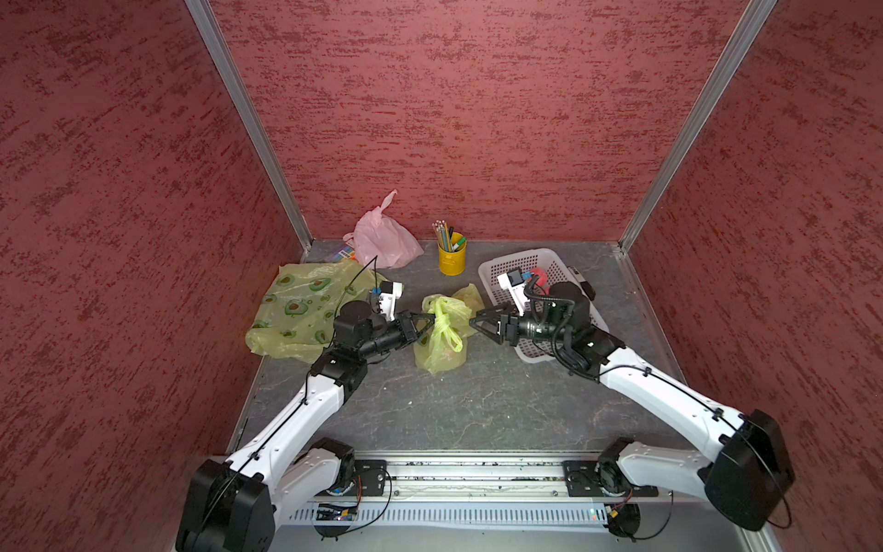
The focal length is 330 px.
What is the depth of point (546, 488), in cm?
74.7
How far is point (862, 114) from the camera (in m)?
0.550
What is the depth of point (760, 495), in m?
0.404
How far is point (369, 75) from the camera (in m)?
0.823
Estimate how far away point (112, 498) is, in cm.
55.6
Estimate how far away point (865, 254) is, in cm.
54.4
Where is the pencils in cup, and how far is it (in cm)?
(444, 233), 104.0 cm
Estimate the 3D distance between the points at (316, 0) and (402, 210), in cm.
59.4
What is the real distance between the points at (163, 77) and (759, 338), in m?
1.340
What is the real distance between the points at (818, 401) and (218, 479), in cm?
98.2
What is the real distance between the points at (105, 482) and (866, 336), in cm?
126.3
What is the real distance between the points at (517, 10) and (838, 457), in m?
1.047
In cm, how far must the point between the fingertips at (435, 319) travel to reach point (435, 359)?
10.0
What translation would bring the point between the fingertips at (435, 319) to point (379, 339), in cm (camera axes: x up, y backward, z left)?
-2.8, 9.3, 10.8
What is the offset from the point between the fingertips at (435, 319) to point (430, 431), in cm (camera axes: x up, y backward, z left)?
-28.9, -6.8, 1.7
